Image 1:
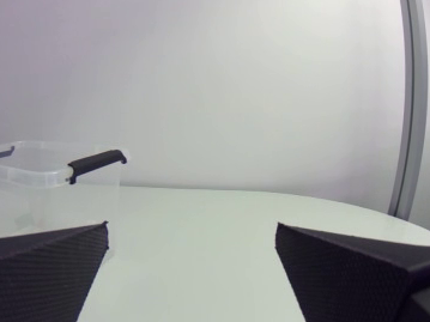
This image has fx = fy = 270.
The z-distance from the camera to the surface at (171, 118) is 77.6 centimetres.
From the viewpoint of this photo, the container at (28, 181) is 24.2 centimetres away.
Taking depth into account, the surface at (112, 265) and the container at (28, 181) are 20.9 centimetres apart.
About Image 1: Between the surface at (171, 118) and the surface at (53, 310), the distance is 74.1 centimetres.
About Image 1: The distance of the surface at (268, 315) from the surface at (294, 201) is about 45.3 centimetres.
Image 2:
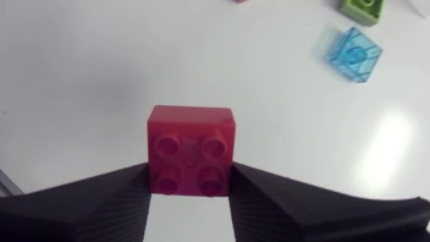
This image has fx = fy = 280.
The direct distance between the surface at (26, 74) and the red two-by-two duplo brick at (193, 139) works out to 24.4 centimetres.
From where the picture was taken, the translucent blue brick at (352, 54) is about 19.1 centimetres away.
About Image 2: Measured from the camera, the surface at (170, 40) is 22.4 centimetres away.
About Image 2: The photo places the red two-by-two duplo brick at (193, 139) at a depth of 9.6 centimetres.
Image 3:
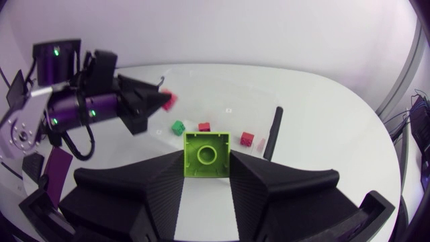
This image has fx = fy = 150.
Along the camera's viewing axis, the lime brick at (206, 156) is 10.6 centimetres out.
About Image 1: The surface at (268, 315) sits 30.1 centimetres from the camera.
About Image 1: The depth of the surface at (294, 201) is 72.2 centimetres.
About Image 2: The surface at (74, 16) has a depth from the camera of 23.1 centimetres.
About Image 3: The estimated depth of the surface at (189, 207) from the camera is 31.6 centimetres.
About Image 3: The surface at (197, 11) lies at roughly 49.1 centimetres from the camera.
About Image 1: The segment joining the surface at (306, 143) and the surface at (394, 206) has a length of 33.6 centimetres.
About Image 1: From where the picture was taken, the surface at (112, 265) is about 38.8 centimetres away.
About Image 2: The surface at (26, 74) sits 24.0 centimetres from the camera.
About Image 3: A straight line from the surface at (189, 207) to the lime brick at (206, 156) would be 29.1 centimetres long.
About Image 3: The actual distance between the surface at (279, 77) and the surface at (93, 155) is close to 78.8 centimetres.
